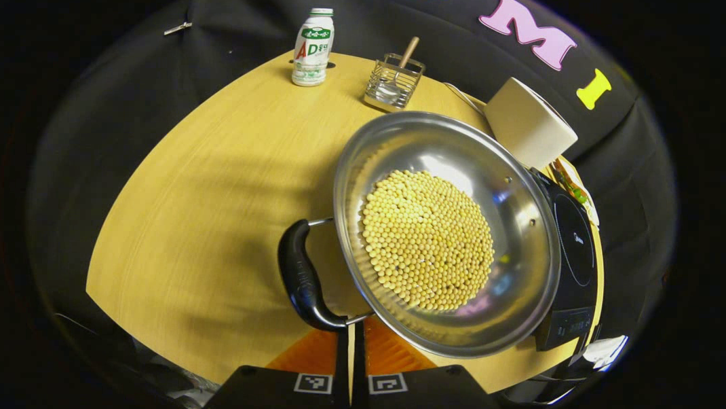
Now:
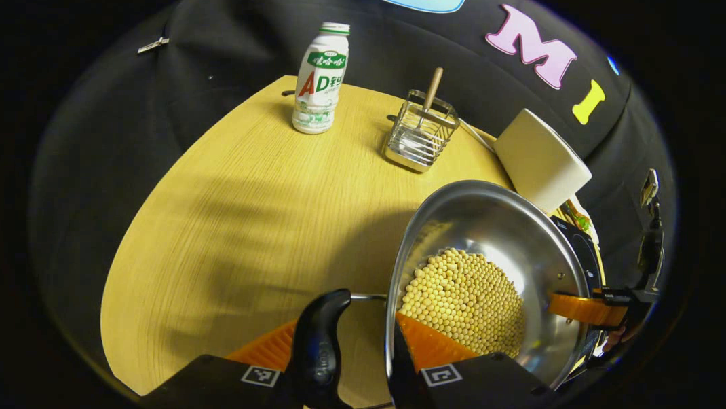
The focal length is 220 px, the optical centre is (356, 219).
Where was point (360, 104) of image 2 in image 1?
[355, 69]
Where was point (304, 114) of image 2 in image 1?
[299, 71]
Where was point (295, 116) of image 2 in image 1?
[293, 74]
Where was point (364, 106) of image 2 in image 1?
[358, 70]
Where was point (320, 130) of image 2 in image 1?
[313, 83]
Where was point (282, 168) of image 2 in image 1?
[277, 108]
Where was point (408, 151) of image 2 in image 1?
[384, 97]
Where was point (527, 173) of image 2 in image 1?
[510, 129]
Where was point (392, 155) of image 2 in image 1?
[369, 100]
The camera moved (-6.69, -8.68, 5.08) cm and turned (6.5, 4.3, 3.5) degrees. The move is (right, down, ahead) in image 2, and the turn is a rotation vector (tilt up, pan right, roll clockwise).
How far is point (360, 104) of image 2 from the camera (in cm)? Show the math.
In image 1: (355, 69)
Lens distortion: too large to triangulate
Depth ≈ 40.1 cm
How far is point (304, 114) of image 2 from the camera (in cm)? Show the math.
In image 1: (299, 71)
Lens distortion: too large to triangulate
Depth ≈ 26.0 cm
